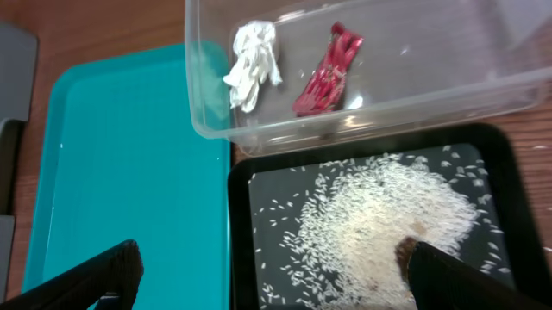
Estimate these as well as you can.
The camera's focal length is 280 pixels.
Find how much the white tissue at (255,43) is above or below the end effector axis, per the wrist camera. -> 5.4 cm up
Checking alignment with the white tissue at (255,43): does the arm go left or right? -> Left
The teal tray at (134,173) right of the gripper? Return a boolean. -> False
How far is the teal tray at (134,173) from where the picture was taken? -> ~38.4 cm
